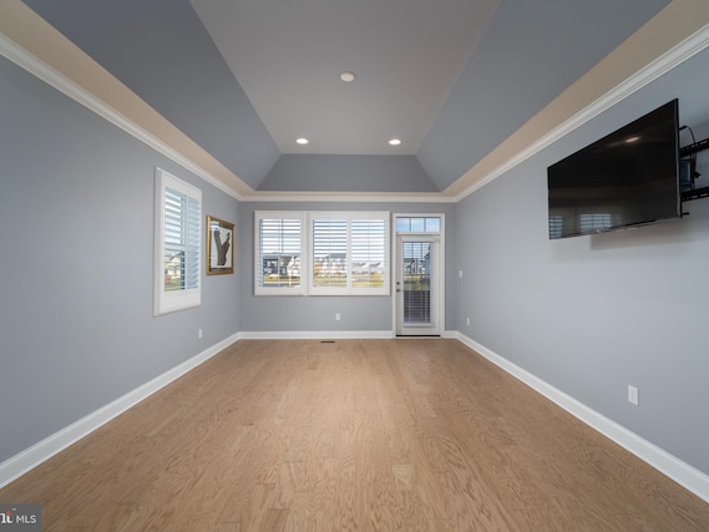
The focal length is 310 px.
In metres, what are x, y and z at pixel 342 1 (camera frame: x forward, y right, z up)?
(2.16, -0.09, 1.81)

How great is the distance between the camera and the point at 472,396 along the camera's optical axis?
10.5 ft

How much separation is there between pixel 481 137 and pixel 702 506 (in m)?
3.31

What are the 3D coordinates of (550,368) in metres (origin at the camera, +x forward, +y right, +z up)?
(3.13, 1.94, -1.01)

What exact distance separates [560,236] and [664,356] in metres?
1.17

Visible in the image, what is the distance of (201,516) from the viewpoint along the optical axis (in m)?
1.64

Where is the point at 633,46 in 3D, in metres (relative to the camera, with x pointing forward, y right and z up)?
(1.90, 1.68, 1.32)

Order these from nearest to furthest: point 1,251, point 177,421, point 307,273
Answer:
point 1,251
point 177,421
point 307,273

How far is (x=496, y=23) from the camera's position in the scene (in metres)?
2.28

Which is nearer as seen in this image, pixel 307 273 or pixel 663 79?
pixel 663 79

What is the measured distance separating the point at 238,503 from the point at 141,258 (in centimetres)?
239

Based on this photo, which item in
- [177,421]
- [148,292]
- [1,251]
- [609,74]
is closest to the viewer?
[1,251]

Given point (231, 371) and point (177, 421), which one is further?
point (231, 371)

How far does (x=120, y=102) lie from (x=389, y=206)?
13.6ft

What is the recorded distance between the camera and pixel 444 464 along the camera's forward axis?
2.09m

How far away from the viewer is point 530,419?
271 cm

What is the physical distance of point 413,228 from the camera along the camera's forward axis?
19.2ft

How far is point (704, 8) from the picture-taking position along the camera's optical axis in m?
1.62

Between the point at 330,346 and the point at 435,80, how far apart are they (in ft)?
13.0

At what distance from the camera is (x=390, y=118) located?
12.5 feet

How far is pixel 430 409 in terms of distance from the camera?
2908mm

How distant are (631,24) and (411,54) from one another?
1.48 metres

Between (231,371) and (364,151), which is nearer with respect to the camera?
(231,371)
